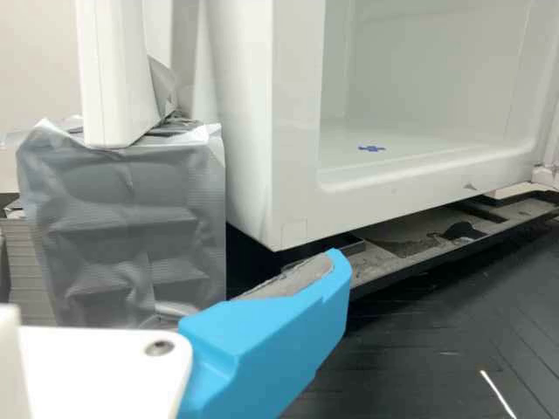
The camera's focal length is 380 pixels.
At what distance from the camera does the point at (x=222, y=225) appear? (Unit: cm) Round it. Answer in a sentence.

Measured from the camera, the point at (x=222, y=225) is 21 cm away.

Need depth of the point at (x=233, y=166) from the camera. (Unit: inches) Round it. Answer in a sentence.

The distance between the lens and the point at (x=233, y=166) is 10 in.

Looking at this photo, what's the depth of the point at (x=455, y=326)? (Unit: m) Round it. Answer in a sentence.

From the viewpoint of this photo, the point at (x=455, y=326) is 0.23 m away.

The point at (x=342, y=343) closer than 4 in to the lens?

No.

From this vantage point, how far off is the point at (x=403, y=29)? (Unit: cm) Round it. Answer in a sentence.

The estimated depth of the point at (x=403, y=29) from the camera is 45 cm.

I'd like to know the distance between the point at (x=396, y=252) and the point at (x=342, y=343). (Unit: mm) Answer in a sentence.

As the crow flies, the point at (x=396, y=252) to the point at (x=342, y=343) is 85 mm.

